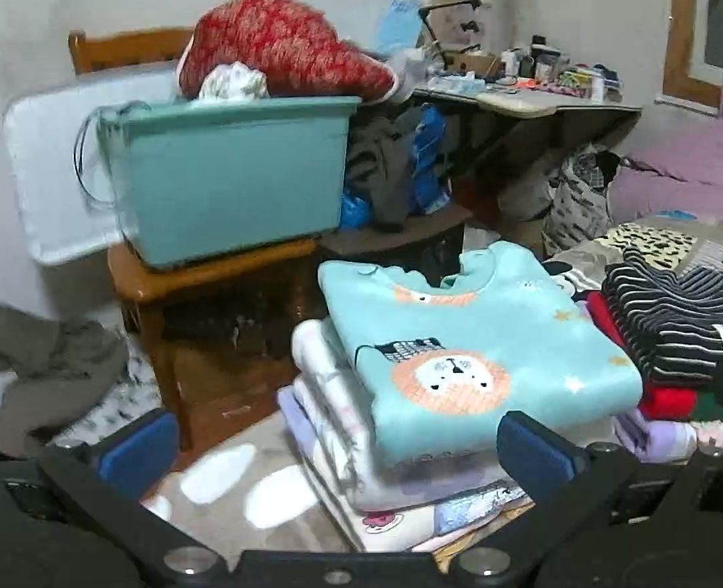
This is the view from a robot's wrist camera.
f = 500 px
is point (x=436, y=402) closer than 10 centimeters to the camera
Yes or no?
no
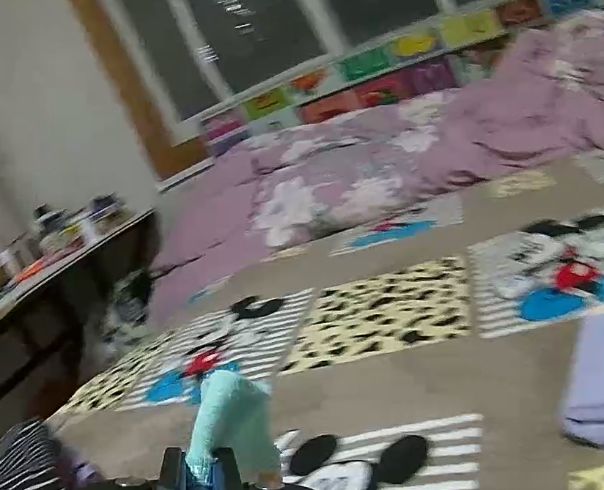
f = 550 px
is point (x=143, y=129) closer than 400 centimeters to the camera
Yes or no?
yes
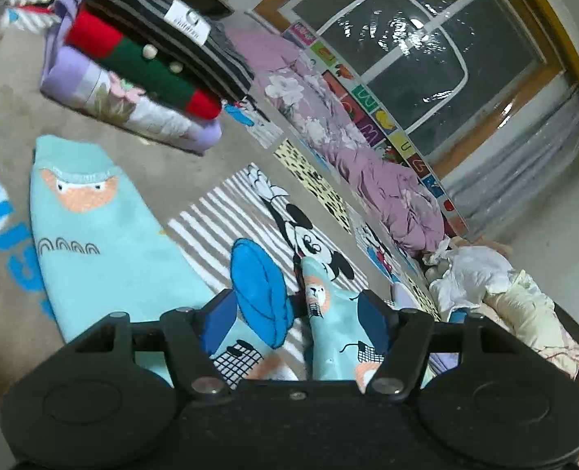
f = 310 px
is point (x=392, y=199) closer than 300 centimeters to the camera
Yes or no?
yes
